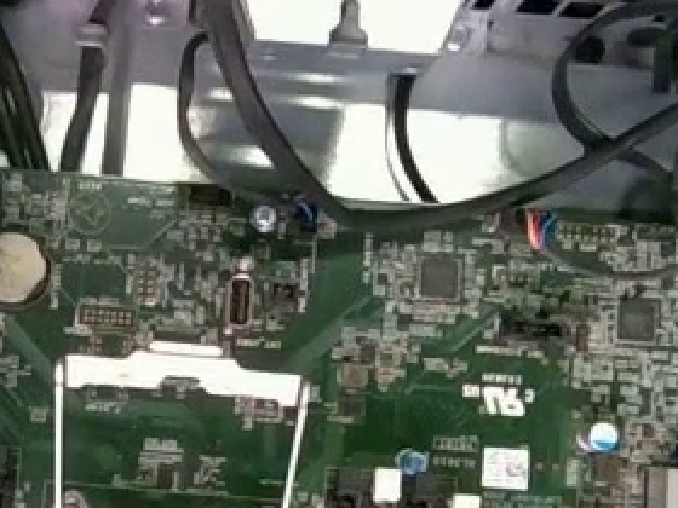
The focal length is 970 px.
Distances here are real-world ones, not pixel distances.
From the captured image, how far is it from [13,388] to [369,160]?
12.8cm

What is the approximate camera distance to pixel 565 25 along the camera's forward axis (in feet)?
1.05

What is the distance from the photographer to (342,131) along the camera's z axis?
0.31 m

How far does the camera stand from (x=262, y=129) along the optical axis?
22.9 centimetres

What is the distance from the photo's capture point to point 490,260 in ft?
0.96

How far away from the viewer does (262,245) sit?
281 mm

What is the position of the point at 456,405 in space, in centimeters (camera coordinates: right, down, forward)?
(3.3, 4.4, 28.2)

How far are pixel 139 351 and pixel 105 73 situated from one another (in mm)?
91

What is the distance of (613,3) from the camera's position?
308 millimetres

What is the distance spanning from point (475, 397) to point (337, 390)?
40 mm

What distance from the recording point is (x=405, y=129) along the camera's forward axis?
300mm

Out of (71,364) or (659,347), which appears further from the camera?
(659,347)

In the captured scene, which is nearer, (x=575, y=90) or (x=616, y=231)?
(x=616, y=231)

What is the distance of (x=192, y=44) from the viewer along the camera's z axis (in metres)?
0.30

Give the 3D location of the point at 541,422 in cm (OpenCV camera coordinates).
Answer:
(5.7, 4.9, 28.6)

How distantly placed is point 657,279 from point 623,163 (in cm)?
3.9

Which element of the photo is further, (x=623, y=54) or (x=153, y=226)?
(x=623, y=54)

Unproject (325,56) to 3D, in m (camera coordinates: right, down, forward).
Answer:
(-0.004, -0.042, 0.214)

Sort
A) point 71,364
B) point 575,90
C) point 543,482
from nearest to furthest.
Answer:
point 71,364 → point 543,482 → point 575,90

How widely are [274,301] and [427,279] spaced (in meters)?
0.04

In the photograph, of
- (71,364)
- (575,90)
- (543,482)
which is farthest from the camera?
(575,90)

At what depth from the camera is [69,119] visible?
0.967 feet

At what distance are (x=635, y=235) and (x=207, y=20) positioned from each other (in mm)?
150
